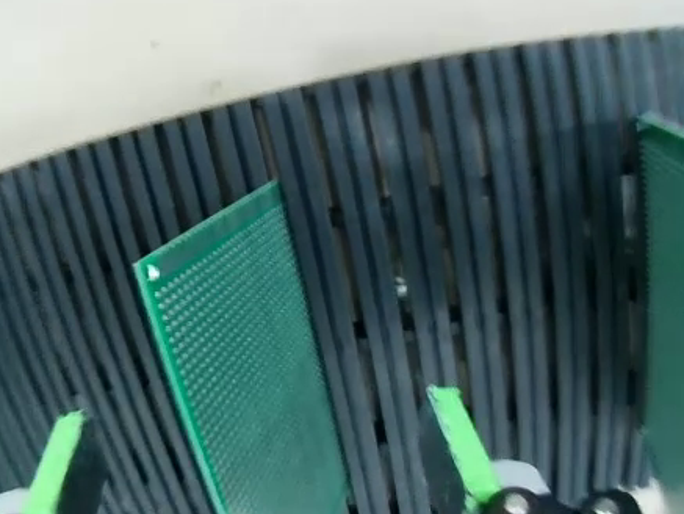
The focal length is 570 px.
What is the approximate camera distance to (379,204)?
172 millimetres

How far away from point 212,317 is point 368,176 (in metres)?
0.068

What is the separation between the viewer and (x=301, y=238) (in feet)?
0.575

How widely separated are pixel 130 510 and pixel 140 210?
5.13 inches

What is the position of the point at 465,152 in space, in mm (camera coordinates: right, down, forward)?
(37, -31, 166)

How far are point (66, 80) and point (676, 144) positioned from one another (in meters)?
0.197

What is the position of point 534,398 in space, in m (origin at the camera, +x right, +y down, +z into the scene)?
(0.070, 0.051, 0.193)

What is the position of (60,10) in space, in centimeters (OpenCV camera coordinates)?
(-10.0, -9.0, 17.4)

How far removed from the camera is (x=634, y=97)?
160 mm

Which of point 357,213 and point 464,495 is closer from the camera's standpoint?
point 464,495

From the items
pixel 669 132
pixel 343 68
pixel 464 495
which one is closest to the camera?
pixel 464 495

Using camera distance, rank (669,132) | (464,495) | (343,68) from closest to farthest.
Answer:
(464,495)
(669,132)
(343,68)

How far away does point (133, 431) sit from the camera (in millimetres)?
199

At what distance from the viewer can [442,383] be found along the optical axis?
19.1 centimetres

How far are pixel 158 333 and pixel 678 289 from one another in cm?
13.8

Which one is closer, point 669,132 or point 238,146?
point 669,132

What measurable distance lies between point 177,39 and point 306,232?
0.080 metres

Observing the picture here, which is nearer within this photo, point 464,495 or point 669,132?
point 464,495

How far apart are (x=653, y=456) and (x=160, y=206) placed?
193 mm

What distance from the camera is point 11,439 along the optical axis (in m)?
0.203

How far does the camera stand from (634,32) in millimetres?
154

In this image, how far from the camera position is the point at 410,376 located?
19.0 cm

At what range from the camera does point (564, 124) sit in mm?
163
